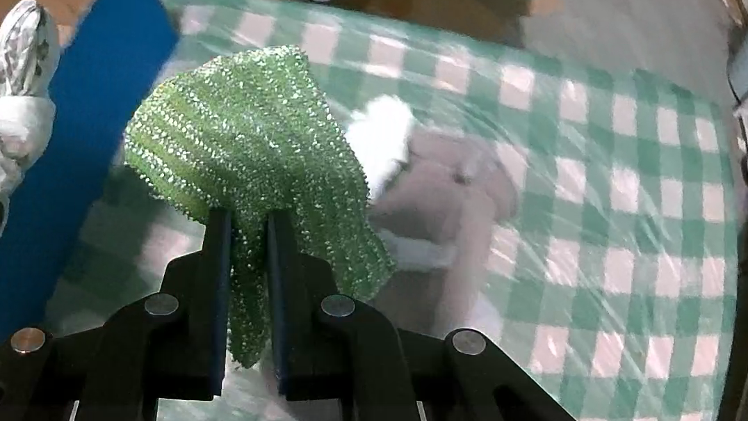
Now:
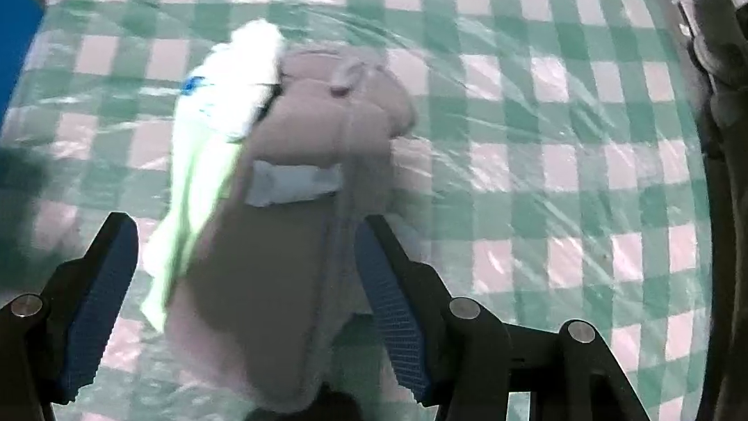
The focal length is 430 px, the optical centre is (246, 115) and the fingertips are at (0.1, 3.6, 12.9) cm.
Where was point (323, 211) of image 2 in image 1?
[432, 283]
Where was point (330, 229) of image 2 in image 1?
[437, 300]
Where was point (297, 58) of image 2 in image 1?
[425, 140]
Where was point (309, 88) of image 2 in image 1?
[434, 170]
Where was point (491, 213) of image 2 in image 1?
[556, 303]
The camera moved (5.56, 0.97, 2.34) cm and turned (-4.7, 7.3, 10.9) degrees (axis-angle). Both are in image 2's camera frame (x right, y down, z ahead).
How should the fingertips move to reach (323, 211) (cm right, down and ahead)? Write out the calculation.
In image 1: (432, 283)
Lens distortion: too large to triangulate
Depth by eye ≈ 21.9 cm
Right of the camera = (x − centre x) × depth / focal length = (323 − 246) × 21.9 / 430 = 3.9 cm
Down from the camera = (y − centre y) × depth / focal length = (211 − 115) × 21.9 / 430 = 4.9 cm
From the fingertips = (right, down, depth) − fingertips = (3.9, 4.9, 21.9) − (0.1, 3.6, 12.9) = (3.8, 1.3, 9.0) cm
Would the fingertips close on that exact spot? no
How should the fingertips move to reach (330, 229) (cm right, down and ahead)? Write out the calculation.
In image 1: (437, 300)
Lens distortion: too large to triangulate
Depth by eye ≈ 21.3 cm
Right of the camera ≈ 4.3 cm
Down from the camera ≈ 5.9 cm
From the fingertips = (right, down, depth) − fingertips = (4.3, 5.9, 21.3) − (0.1, 3.6, 12.9) = (4.2, 2.3, 8.4) cm
Would the fingertips close on that exact spot? no
